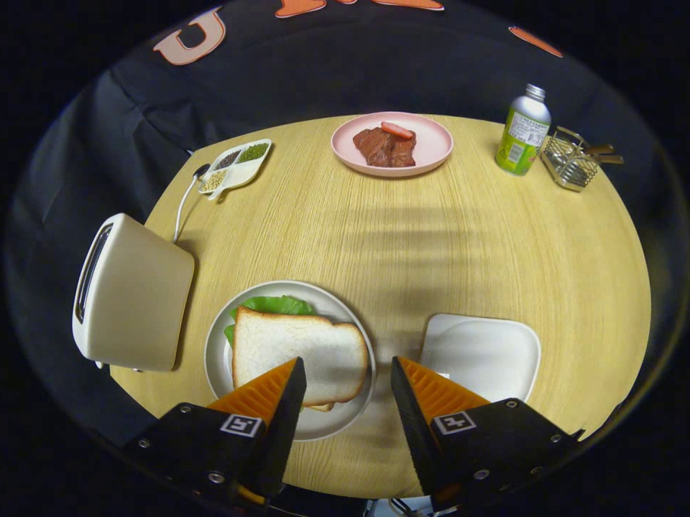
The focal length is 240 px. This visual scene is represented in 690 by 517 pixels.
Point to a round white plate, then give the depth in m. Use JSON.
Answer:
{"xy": [341, 315], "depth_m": 0.235}

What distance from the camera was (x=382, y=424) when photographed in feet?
0.599

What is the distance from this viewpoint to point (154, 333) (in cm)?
22.7

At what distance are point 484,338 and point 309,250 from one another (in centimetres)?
24.3

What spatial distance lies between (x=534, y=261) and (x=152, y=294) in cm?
50.2

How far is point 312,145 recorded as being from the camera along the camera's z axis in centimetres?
43.0

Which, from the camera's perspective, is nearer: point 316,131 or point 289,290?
point 289,290

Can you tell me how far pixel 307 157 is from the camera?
40.9 cm

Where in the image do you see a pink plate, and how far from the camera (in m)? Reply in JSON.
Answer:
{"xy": [431, 148], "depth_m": 0.347}

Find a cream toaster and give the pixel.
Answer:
[129, 295]

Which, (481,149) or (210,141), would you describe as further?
(210,141)

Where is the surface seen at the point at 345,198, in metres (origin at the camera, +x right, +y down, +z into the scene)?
(0.000, -0.101, 0.336)

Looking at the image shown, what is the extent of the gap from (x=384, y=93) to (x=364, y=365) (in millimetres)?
634

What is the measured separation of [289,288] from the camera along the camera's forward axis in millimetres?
258

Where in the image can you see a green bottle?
[523,131]

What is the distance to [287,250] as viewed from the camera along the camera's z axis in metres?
0.312

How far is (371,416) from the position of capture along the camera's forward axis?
190 millimetres

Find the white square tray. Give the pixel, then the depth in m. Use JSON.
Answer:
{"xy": [482, 352], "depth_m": 0.195}

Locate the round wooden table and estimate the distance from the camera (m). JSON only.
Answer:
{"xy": [456, 238], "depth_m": 0.271}

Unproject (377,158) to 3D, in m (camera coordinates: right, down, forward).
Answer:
(0.048, -0.171, 0.319)

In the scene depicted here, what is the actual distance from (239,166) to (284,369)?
17.95 inches

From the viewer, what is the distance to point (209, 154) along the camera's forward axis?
550mm

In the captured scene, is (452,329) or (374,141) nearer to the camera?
(452,329)
